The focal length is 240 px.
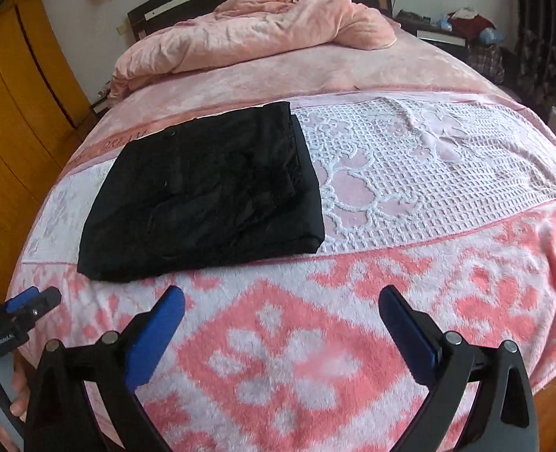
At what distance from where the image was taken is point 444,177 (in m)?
0.27

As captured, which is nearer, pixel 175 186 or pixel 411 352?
pixel 411 352

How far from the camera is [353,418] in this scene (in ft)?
0.50

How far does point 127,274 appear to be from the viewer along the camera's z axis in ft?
0.87

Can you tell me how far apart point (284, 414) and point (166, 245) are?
0.657 ft

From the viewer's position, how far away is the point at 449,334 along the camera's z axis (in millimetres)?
65

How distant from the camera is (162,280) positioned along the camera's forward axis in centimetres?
27.7

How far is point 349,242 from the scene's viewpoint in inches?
10.12

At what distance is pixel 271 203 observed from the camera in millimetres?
232

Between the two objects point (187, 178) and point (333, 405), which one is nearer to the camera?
point (333, 405)

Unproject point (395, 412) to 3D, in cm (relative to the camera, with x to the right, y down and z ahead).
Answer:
(10.3, 16.5, 14.5)

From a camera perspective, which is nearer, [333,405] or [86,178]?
[333,405]

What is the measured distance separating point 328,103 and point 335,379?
17.92 inches

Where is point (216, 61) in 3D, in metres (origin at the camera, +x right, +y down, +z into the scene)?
(-0.234, -0.612, 0.724)

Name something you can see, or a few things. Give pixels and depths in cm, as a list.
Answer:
- pants [207,197]: 24.4 cm

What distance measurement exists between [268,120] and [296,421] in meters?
0.32

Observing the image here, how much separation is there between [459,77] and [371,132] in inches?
19.14

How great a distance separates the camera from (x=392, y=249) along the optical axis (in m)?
0.24
